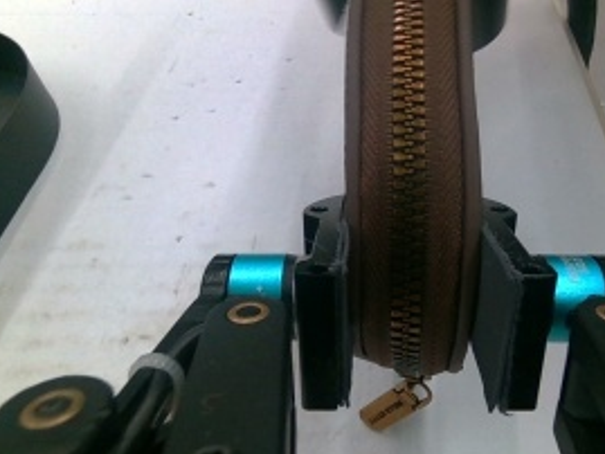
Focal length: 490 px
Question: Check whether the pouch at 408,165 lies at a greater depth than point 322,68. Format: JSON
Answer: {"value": false}

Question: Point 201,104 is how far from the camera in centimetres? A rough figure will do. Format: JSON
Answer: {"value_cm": 27}

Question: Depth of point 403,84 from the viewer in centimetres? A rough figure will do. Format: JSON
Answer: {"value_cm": 8}

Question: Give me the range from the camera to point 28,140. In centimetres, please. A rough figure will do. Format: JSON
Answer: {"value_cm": 24}

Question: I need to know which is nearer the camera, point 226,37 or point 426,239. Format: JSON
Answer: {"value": "point 426,239"}

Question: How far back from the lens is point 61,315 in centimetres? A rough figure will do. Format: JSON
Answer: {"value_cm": 20}

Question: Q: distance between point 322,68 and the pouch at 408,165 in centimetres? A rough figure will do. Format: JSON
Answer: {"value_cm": 22}

